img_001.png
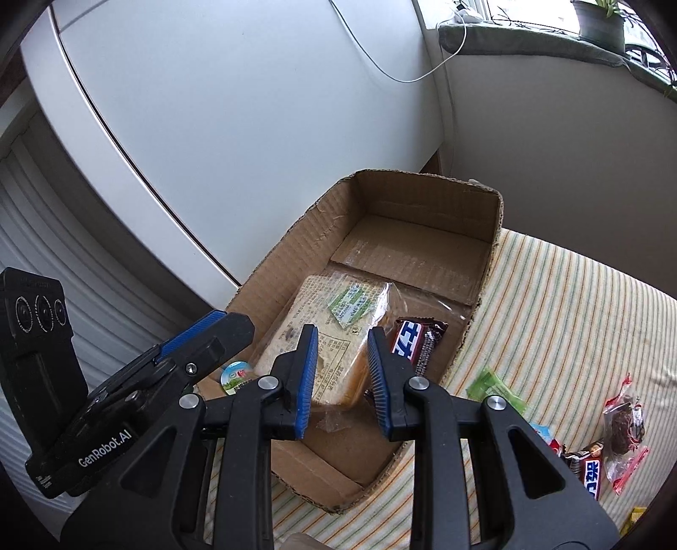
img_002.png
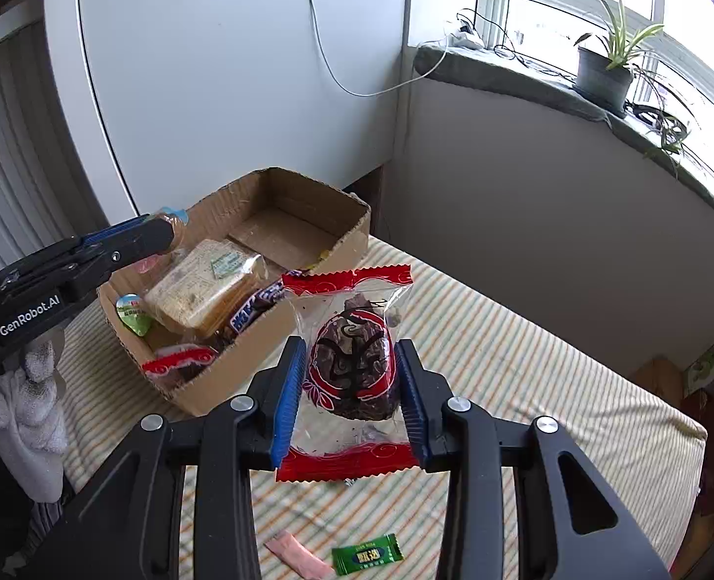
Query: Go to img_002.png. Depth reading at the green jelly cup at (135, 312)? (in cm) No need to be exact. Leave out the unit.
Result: 25
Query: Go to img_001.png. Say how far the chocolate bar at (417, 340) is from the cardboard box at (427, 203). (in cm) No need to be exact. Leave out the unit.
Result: 14
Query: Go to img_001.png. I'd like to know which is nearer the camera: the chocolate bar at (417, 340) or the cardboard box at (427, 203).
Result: chocolate bar
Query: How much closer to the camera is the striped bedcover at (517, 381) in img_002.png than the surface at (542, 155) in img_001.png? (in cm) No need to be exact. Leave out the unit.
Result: 18
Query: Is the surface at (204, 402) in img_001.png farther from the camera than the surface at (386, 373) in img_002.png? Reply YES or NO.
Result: NO
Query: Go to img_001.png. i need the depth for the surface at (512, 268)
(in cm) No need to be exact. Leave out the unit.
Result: 20
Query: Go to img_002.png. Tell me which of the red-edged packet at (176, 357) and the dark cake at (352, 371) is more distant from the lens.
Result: red-edged packet
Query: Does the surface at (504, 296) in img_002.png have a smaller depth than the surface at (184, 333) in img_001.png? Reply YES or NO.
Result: NO
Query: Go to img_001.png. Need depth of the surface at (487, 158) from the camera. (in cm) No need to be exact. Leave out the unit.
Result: 56
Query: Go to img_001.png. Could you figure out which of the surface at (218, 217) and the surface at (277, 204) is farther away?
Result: surface at (277, 204)
